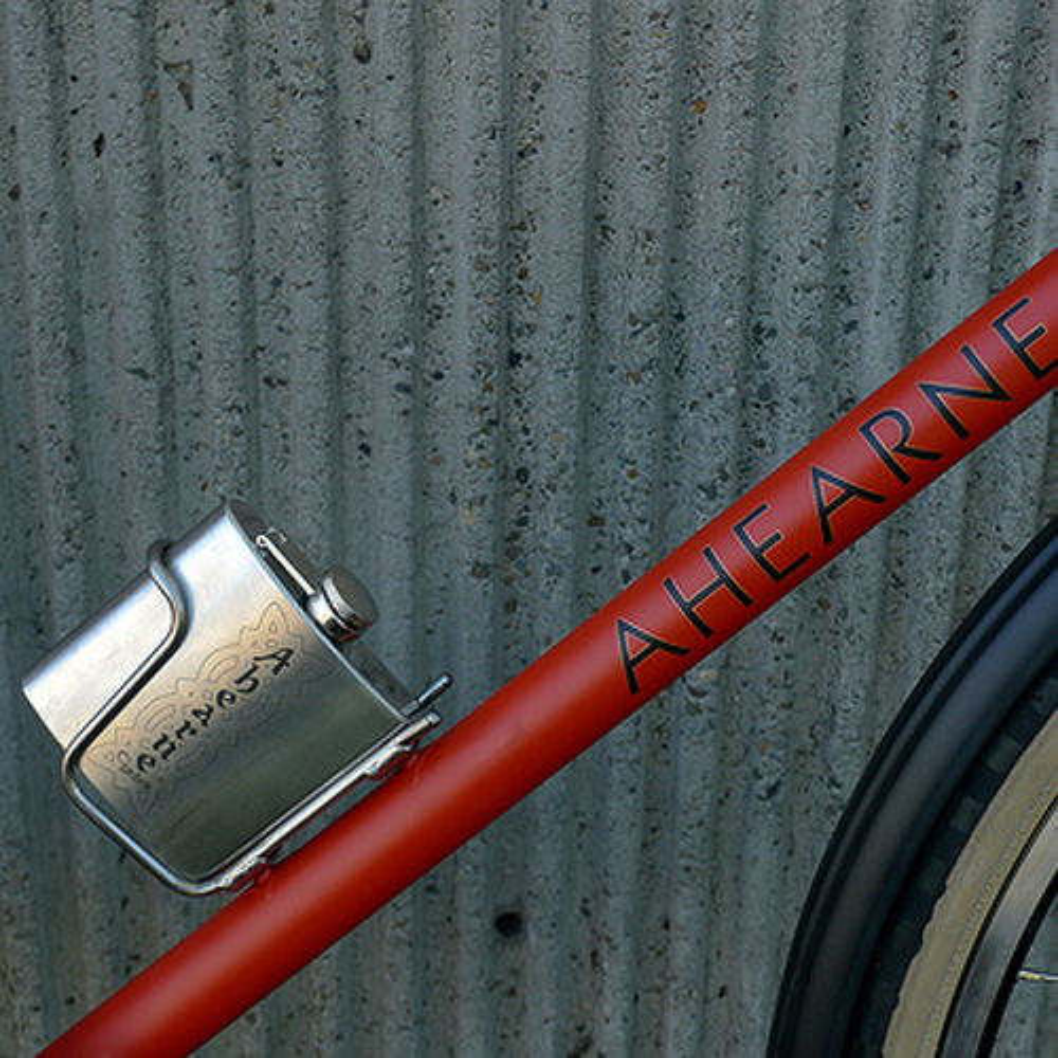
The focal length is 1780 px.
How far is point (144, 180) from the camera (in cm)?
67.1
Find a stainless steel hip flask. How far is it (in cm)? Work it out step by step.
Position in the image: (223, 703)
Edge pixels: (83, 809), (367, 593)
Size in pixels = sqrt((367 - 83)**2 + (809 - 593)**2) = 357 px
Real size ~ 11.2 cm
Depth = focal length * real size / size in pixels = 1780 * 11.2 / 357 = 55.8 cm
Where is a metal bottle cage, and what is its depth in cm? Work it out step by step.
Position in the image: (274, 830)
Edge pixels: (79, 733), (384, 775)
Size in pixels = sqrt((384 - 79)**2 + (775 - 733)**2) = 308 px
Real size ~ 9.7 cm
Depth = focal length * real size / size in pixels = 1780 * 9.7 / 308 = 56.1 cm
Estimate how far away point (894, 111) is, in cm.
67.6
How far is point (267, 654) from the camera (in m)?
0.55
